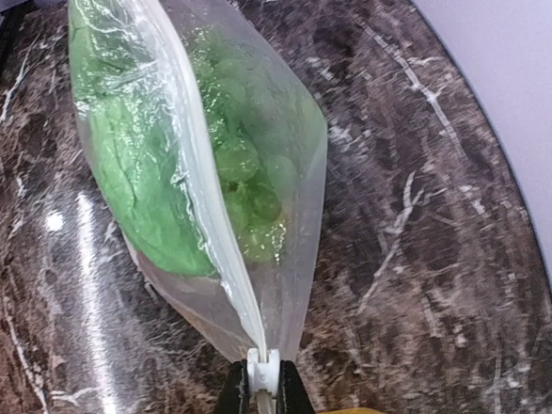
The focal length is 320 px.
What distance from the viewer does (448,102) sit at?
0.39 metres

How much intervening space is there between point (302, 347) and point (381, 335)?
0.255 feet

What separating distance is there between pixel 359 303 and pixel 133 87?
0.26m

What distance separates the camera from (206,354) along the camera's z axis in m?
0.26

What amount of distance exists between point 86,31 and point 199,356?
258 millimetres

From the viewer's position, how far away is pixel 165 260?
10.8 centimetres

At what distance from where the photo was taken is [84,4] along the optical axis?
106 millimetres

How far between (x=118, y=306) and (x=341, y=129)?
29.8cm

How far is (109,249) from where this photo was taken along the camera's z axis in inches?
11.12

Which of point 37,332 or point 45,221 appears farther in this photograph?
point 45,221

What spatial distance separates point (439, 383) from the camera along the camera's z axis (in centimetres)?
26.7

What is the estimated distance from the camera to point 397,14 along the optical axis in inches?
17.75

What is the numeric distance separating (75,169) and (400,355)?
0.39m

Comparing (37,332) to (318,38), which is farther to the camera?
(318,38)

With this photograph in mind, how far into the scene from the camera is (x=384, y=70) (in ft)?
1.30

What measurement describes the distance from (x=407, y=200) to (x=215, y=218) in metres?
0.28

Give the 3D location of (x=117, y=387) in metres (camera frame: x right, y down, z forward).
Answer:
(-0.145, 0.166, 0.239)

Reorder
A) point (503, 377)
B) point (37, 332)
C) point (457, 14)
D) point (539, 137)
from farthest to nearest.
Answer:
point (457, 14) > point (539, 137) > point (503, 377) > point (37, 332)

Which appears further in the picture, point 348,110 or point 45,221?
point 348,110

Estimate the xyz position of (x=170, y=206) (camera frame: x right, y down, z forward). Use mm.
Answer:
(-36, 0, 107)

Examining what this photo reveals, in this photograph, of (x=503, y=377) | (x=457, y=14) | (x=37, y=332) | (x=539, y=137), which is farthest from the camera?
(x=457, y=14)

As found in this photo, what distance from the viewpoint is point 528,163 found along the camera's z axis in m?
0.35

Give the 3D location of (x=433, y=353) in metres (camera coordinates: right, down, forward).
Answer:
(0.162, 0.147, 0.278)
